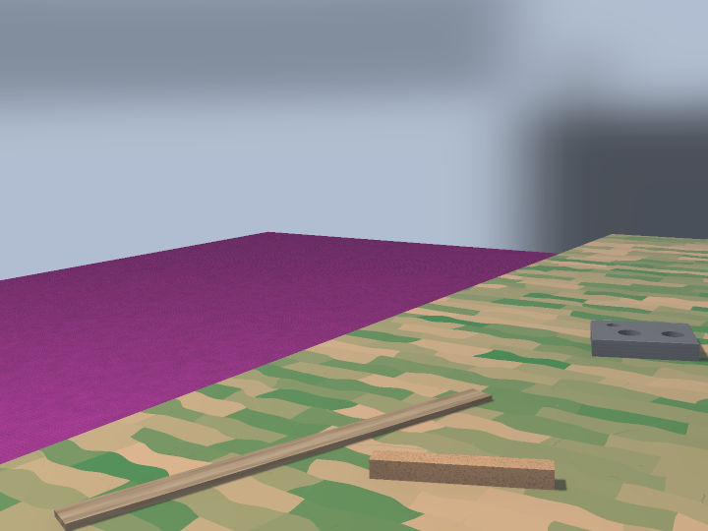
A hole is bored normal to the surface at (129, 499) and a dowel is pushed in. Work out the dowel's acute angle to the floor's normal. about 1°
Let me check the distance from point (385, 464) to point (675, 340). about 303 millimeters
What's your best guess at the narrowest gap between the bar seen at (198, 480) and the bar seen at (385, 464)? about 35 millimeters
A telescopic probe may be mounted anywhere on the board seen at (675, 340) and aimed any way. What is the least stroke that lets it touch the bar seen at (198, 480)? about 132 millimeters
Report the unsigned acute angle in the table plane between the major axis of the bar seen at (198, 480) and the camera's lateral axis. about 36°
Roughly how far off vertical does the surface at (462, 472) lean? about 0°
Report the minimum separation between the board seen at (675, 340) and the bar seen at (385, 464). about 230 millimeters
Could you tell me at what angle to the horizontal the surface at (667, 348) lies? about 90°
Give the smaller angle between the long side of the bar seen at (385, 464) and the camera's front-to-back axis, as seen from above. about 78°
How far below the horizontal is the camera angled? about 10°
